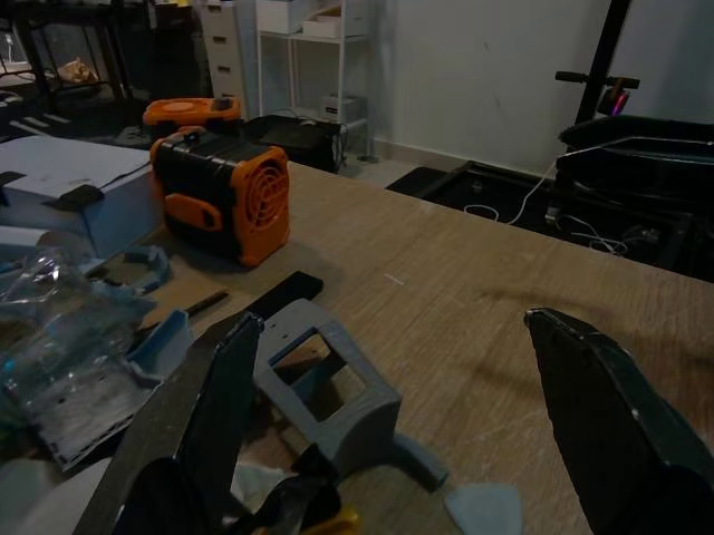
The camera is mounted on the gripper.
Operator: Can you see whether the grey printed bracket near (335, 390) or the surface at (202, 168) is farther from the camera?
Robot: The surface at (202, 168) is deeper.
Operator: Which object, the surface at (394, 200) or the surface at (455, 270), has more distance to the camera?
Robot: The surface at (394, 200) is more distant.
Operator: Work out how far the grey printed bracket near (335, 390) is from the surface at (455, 270).
Robot: About 14.5 centimeters apart.
Operator: What distance separates the surface at (202, 168) from the surface at (397, 241)?
Robot: The distance is about 16.4 centimeters.
Operator: At what distance from the camera does the surface at (59, 367) appear?
Robot: Around 20.7 centimeters.
Operator: I want to know how far the surface at (397, 241) is from the camera.
Robot: Looks like 38.1 centimeters.
Operator: how far away is the surface at (204, 241) from the camera in this shot
Robot: It's roughly 35.6 centimeters from the lens.
Operator: Guess how far the surface at (295, 217) is from the lens.
Robot: It's 41.9 centimeters away.
